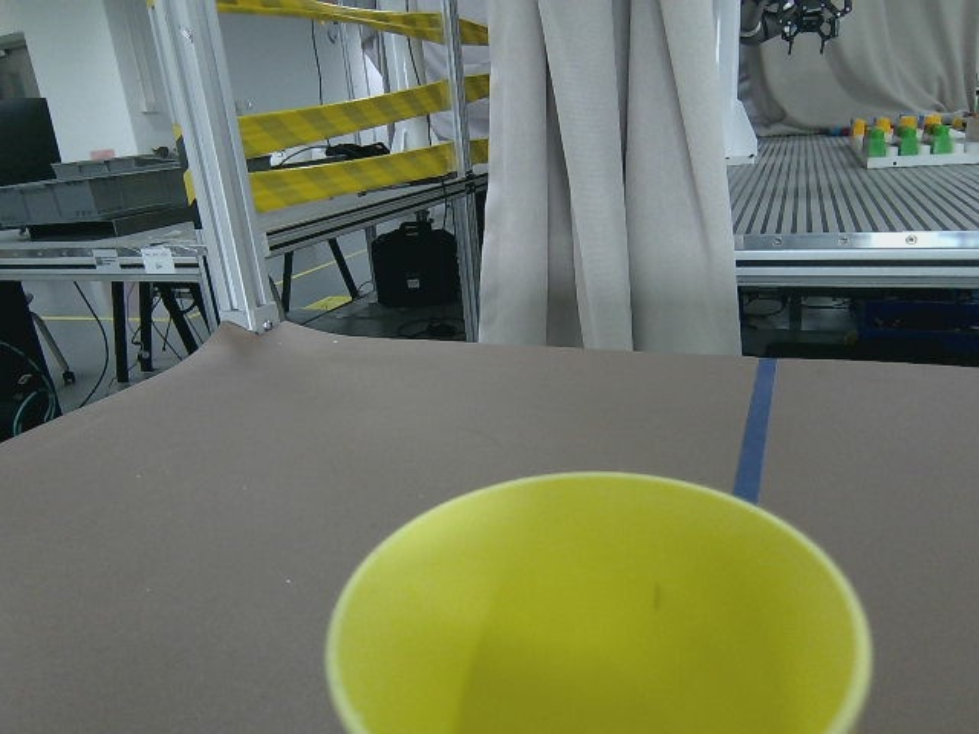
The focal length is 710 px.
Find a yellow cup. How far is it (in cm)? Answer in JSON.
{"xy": [559, 603], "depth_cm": 14.4}
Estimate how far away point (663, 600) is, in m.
0.14
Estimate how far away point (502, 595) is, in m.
0.14
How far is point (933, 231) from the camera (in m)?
0.85
